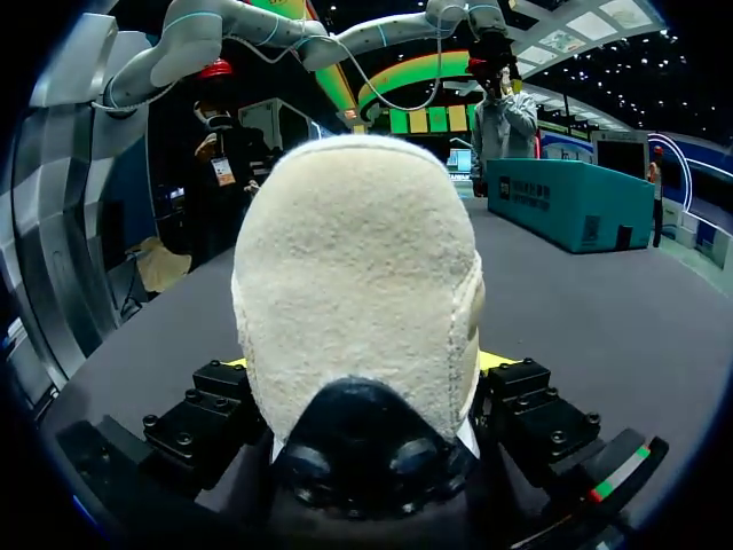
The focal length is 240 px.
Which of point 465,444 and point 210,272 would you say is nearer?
point 465,444

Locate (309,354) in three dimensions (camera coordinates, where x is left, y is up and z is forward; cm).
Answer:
(1.4, -2.1, 5.3)

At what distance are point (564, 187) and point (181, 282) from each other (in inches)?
24.21

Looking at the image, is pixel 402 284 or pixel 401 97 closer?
pixel 402 284

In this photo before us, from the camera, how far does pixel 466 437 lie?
60mm

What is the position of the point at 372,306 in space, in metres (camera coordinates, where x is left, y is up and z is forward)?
(0.000, -0.009, 0.052)

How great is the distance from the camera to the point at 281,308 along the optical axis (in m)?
0.055

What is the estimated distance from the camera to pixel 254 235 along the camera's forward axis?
0.056 metres

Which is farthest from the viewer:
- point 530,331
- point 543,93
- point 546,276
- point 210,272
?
point 543,93

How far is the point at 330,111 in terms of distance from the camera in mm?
5840

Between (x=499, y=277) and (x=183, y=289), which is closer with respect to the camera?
(x=499, y=277)

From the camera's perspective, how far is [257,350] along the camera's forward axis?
56 millimetres

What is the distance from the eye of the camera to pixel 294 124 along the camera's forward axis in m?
4.676

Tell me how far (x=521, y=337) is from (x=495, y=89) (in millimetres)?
666

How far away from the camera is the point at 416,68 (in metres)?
4.639

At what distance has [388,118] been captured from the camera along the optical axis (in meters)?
6.058

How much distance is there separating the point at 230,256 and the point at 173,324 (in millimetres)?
222

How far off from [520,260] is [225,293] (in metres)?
0.374

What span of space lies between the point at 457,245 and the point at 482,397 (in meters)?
0.060

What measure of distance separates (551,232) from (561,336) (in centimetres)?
27.3

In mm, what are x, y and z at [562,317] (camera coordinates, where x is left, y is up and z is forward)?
(-164, -47, 158)

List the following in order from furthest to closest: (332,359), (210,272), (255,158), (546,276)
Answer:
(255,158), (210,272), (546,276), (332,359)

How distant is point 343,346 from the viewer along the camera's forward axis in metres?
0.052
